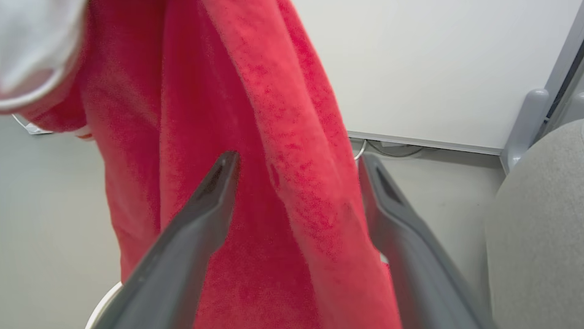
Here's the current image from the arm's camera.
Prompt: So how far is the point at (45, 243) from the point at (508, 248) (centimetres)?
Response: Roughly 91.5 cm.

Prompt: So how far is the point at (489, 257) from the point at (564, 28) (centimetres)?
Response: Roughly 42.0 cm.

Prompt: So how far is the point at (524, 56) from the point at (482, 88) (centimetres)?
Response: Roughly 9.1 cm.

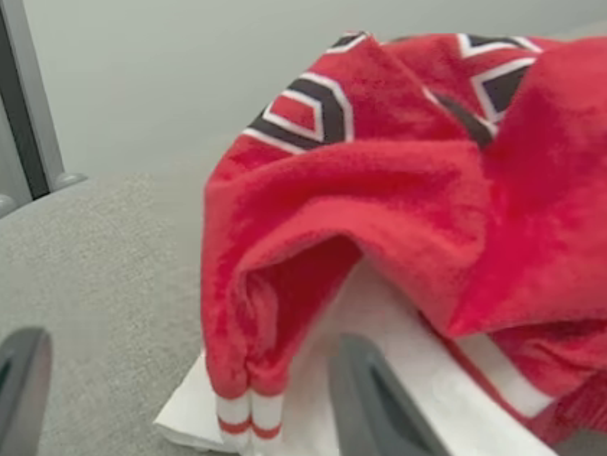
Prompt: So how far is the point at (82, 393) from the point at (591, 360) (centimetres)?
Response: Roughly 18.9 cm.

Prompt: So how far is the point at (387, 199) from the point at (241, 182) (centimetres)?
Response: Roughly 3.8 cm.

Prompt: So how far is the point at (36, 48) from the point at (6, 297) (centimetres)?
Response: Roughly 38.6 cm.

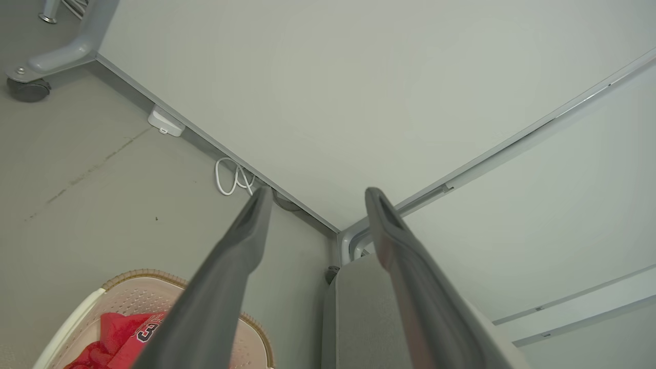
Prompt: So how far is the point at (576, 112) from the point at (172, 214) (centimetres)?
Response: Roughly 110.5 cm.

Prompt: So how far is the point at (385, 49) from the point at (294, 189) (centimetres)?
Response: Roughly 49.9 cm.

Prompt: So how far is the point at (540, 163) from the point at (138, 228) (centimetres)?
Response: Roughly 111.1 cm.

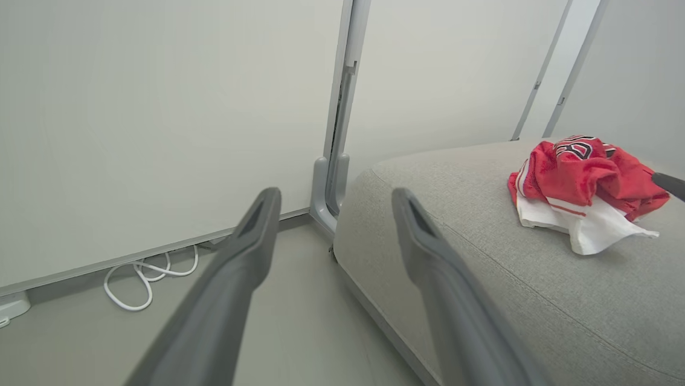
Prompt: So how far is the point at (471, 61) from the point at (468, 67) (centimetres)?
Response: Roughly 2.1 cm.

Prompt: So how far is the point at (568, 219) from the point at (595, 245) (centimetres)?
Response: Roughly 4.2 cm.

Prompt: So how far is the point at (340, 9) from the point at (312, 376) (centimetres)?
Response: Roughly 75.7 cm.

